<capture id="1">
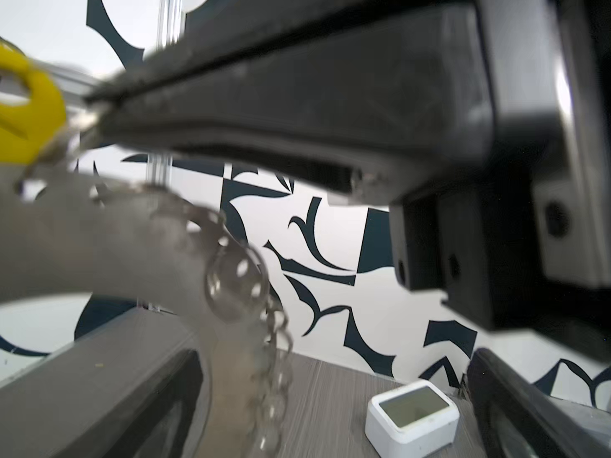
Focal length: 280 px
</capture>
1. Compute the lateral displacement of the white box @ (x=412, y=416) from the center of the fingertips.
11.9 cm right.
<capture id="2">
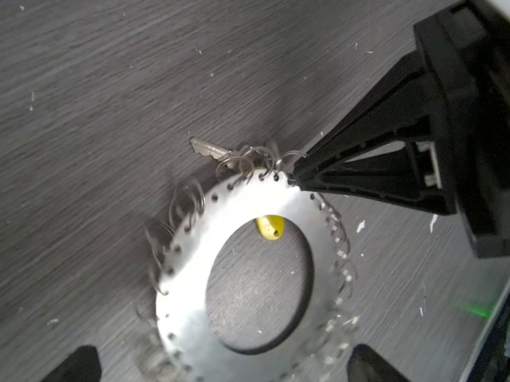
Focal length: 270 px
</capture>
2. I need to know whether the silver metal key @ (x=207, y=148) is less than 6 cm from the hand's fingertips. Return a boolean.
False
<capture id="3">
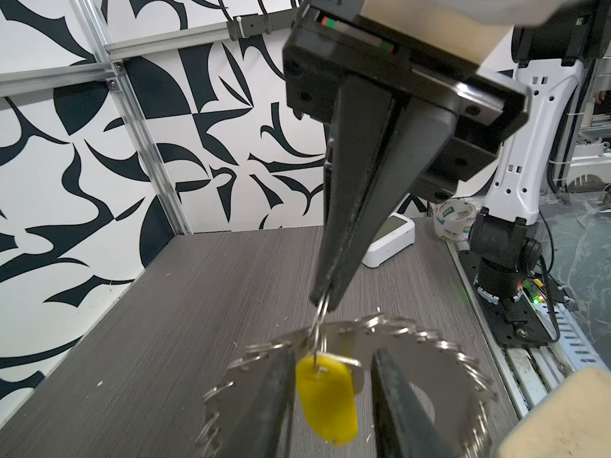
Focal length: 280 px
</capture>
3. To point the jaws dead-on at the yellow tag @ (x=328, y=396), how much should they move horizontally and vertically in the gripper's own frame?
0.0 cm left and 1.5 cm down.
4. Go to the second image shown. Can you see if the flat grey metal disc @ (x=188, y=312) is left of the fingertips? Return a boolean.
True
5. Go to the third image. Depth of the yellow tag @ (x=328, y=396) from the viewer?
About 10.1 cm.
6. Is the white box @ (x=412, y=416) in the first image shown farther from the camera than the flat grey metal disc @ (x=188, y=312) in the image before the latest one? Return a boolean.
True
